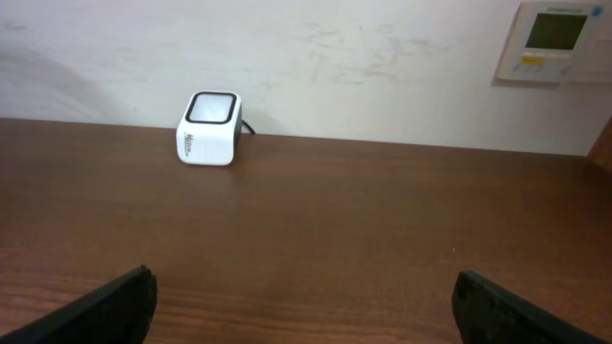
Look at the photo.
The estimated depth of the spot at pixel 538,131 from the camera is 602 millimetres.
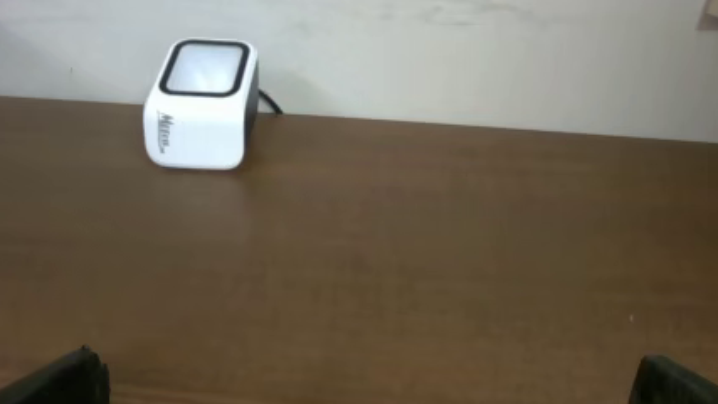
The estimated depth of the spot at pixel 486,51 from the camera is 574 millimetres.
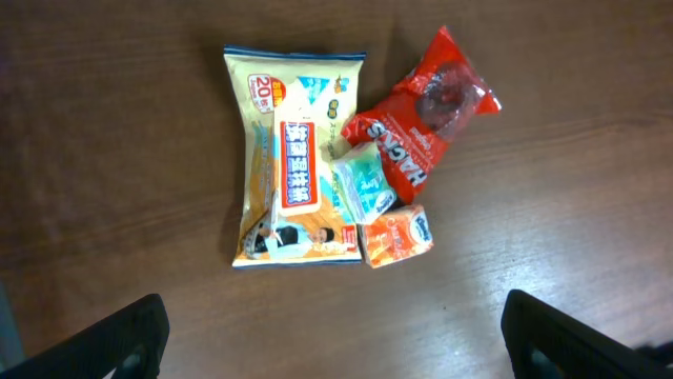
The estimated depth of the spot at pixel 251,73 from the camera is 312 millimetres.
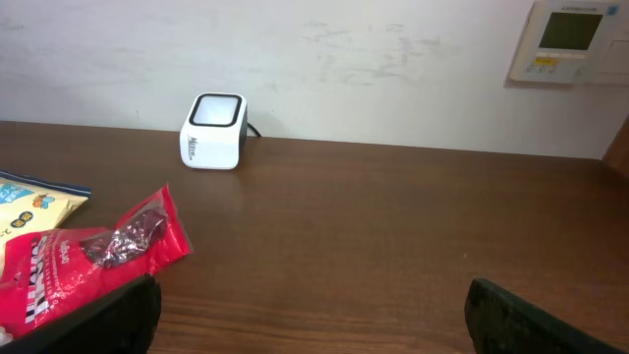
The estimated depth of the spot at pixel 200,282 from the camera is 307 millimetres.
